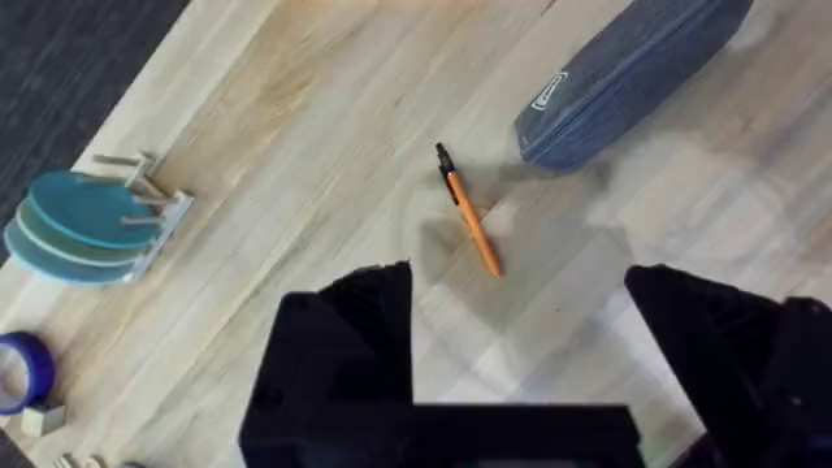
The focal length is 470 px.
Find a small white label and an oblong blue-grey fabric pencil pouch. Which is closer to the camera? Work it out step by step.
Small white label: pixel (541, 102), depth ≈ 41.9 cm
Oblong blue-grey fabric pencil pouch: pixel (666, 34), depth ≈ 35.1 cm
Comparison: 35.1 < 41.9
Closer to the camera: oblong blue-grey fabric pencil pouch
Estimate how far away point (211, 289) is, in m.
0.53
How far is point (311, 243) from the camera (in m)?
0.51
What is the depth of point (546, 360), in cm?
46.7
